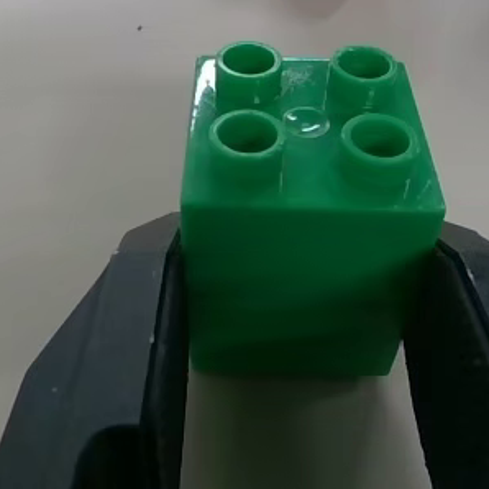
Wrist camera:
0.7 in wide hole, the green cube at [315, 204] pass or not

no

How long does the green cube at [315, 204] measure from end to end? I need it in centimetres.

~4.8 cm

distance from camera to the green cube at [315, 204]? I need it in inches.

~3.0 in

